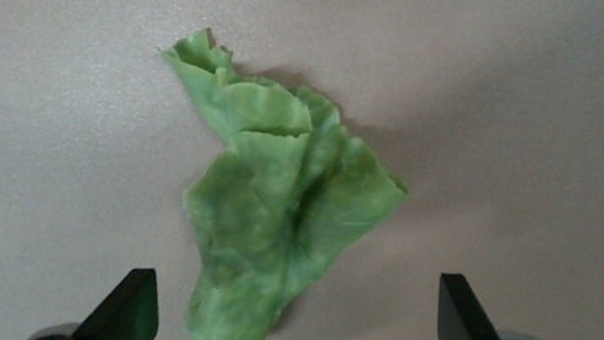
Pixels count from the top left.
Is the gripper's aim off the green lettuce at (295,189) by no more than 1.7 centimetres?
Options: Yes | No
No
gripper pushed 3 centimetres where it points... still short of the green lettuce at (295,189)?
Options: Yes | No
No
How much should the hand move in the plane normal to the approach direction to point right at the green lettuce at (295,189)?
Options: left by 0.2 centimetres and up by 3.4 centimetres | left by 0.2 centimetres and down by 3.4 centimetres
left by 0.2 centimetres and up by 3.4 centimetres
